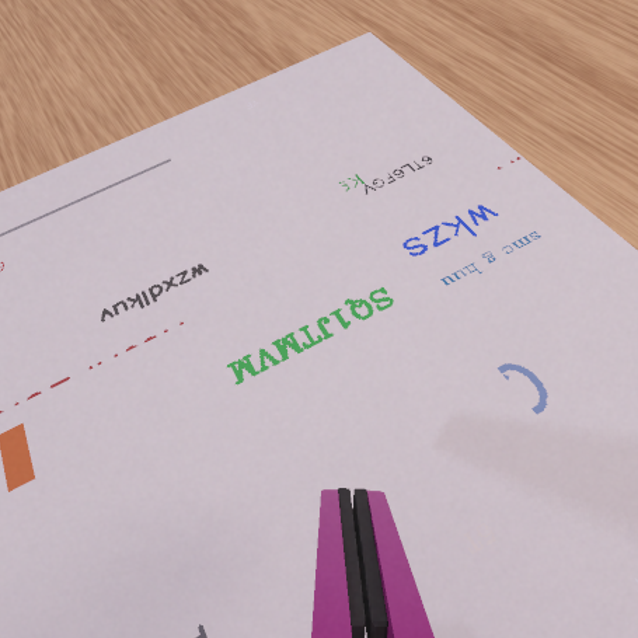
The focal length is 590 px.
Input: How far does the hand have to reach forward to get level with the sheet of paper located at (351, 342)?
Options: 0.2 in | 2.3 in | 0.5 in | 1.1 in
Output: 2.3 in
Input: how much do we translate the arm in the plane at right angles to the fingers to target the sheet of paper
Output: Right: 0.2 in, up: 0.4 in.
